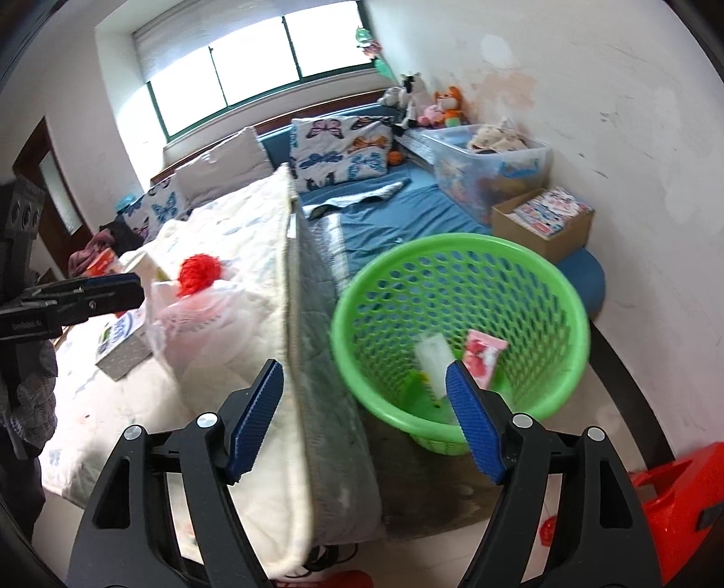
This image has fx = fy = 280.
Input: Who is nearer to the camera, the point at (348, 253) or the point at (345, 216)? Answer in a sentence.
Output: It's the point at (348, 253).
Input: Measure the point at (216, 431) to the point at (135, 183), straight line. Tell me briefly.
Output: Looks like 91.5 in.
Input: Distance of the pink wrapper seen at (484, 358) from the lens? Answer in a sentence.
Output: Its depth is about 15.4 in.
